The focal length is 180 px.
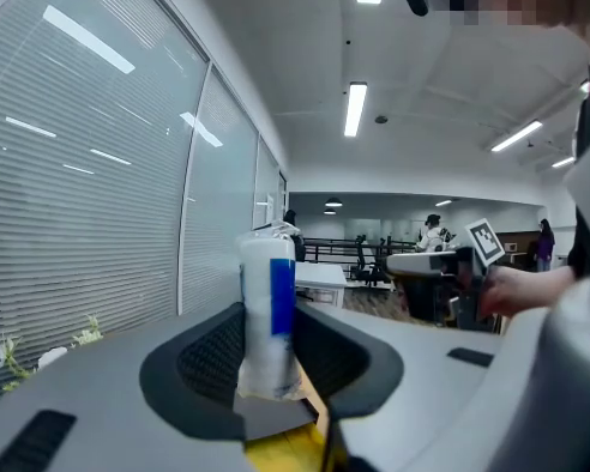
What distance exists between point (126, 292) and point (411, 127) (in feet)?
17.514

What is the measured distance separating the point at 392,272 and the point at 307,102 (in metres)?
3.572

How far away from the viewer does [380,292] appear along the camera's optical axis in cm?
359.3

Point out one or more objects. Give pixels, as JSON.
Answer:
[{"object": "bottle", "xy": [269, 314]}]

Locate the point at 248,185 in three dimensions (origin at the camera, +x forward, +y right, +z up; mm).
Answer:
(1795, -475, 534)

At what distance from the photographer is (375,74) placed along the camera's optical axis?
7.250 feet

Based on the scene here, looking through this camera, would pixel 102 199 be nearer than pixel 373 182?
Yes

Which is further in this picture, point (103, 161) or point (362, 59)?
point (362, 59)

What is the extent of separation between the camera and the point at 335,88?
2441 mm

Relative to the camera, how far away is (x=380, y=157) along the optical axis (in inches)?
147.21

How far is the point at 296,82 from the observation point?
2319mm

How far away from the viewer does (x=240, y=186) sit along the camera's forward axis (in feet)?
5.246

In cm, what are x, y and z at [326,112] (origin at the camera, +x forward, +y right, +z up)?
(292.9, 66.2, 226.5)

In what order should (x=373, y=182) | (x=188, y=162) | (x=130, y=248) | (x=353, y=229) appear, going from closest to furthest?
(x=130, y=248) < (x=188, y=162) < (x=373, y=182) < (x=353, y=229)

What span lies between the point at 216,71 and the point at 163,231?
49.20 inches

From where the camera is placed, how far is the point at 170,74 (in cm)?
58.7

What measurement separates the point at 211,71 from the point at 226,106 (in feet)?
0.996

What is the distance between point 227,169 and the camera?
1.326 metres
